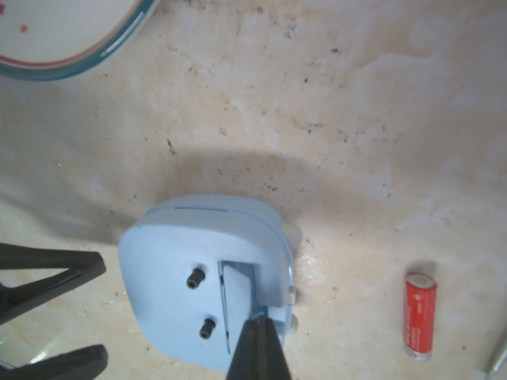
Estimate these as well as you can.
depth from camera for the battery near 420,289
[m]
Somewhere near 0.11 m.
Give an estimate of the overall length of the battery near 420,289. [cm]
Around 5 cm, longest side.
